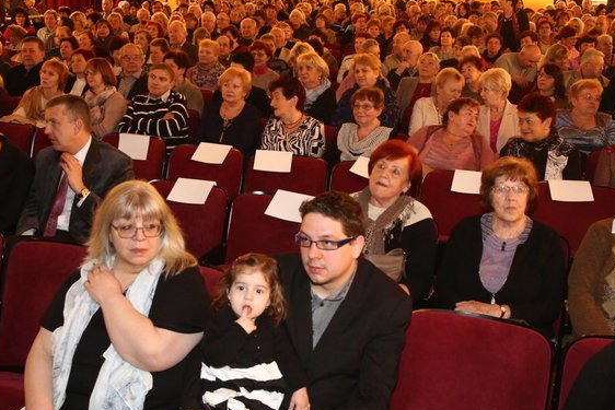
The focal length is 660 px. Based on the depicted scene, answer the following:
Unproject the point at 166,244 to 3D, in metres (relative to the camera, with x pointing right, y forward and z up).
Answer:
(-0.47, 2.25, -0.13)

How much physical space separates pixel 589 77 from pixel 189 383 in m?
5.30

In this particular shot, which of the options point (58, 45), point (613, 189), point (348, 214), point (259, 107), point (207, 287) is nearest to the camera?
point (348, 214)

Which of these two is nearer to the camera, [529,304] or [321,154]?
[529,304]

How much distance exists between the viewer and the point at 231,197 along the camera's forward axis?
416cm

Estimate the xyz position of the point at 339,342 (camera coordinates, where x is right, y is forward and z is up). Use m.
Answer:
(0.10, 2.06, -0.42)

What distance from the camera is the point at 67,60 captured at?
7272 mm

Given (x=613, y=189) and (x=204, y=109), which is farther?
(x=204, y=109)

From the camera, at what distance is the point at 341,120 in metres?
5.40

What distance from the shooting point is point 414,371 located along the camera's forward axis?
2.25 m

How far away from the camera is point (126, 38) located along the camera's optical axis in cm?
857

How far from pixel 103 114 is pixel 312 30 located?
520 cm

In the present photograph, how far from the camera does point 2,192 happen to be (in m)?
3.62

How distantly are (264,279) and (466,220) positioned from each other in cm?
121

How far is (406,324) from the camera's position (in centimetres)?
207

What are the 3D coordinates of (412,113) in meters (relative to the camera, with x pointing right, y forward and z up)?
(0.87, 5.50, 0.77)

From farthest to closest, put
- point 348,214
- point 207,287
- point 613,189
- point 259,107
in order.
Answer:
point 259,107 > point 613,189 > point 207,287 > point 348,214

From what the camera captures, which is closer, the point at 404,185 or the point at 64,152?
the point at 404,185

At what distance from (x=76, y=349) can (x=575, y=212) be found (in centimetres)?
260

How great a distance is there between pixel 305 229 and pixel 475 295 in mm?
1082

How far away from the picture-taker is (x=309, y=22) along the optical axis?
1096 centimetres

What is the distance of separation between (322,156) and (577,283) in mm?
2242

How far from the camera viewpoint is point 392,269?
2796mm
